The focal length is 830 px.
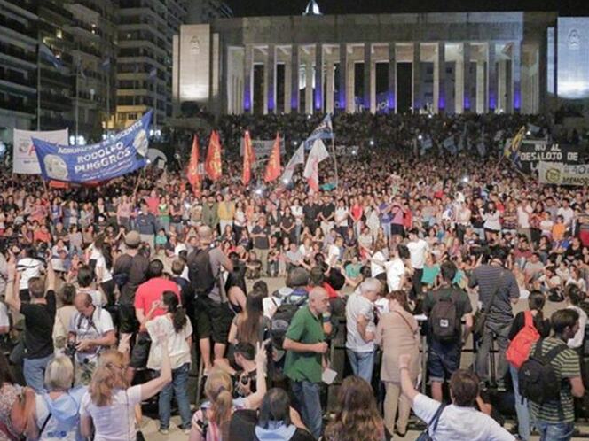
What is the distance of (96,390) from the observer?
219 inches

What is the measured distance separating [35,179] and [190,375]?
76.5ft

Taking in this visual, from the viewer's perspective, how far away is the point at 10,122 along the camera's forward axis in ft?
230

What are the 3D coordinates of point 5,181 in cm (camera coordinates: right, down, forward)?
(-1060, -145, 3053)

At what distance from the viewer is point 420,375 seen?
27.8ft

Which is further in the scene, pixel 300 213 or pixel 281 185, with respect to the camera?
pixel 281 185

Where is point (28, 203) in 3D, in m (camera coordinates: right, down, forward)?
(-6.96, -0.45, 21.77)

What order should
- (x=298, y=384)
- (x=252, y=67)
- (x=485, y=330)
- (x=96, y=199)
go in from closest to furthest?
(x=298, y=384) < (x=485, y=330) < (x=96, y=199) < (x=252, y=67)

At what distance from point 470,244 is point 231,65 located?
190 feet

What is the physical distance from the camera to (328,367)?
808 cm

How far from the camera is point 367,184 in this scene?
2945cm

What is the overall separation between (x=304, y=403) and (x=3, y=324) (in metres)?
3.08

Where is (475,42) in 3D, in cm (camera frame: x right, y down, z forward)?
(1528, -1499, 6948)

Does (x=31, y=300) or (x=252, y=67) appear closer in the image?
(x=31, y=300)

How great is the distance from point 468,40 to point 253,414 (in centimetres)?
6696

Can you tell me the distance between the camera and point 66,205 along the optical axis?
72.1 feet

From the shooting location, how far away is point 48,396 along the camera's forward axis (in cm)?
575

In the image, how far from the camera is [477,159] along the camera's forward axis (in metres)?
45.4

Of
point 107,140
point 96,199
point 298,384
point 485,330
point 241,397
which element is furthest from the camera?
point 96,199

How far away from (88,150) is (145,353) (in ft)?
39.8

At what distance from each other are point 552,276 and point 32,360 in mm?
9869

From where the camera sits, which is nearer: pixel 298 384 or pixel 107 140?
pixel 298 384

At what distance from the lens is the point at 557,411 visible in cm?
630
